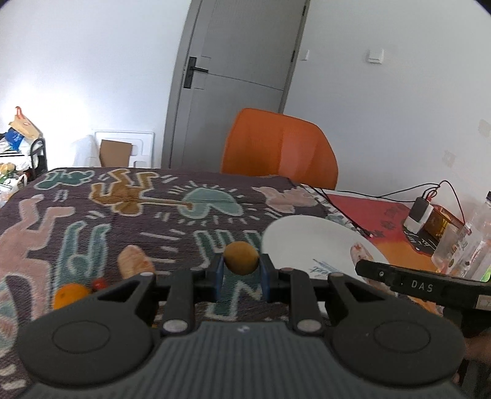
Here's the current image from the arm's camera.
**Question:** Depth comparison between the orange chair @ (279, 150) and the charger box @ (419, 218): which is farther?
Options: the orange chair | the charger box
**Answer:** the orange chair

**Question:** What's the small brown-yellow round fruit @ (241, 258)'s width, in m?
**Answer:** 0.021 m.

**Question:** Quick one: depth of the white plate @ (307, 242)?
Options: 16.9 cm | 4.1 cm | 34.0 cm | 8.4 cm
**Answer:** 34.0 cm

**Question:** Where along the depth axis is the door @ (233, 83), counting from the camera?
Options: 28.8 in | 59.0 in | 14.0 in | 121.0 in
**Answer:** 59.0 in

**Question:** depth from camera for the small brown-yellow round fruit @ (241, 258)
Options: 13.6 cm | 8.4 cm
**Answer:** 13.6 cm

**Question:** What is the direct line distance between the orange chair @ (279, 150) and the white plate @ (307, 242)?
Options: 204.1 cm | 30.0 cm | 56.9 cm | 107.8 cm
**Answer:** 56.9 cm

